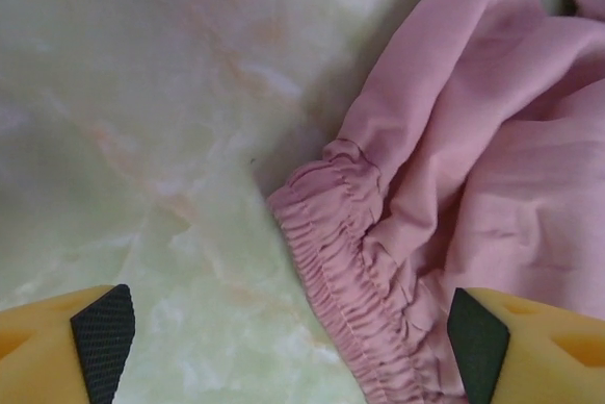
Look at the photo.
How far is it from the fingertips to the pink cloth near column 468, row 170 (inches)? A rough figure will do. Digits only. 4
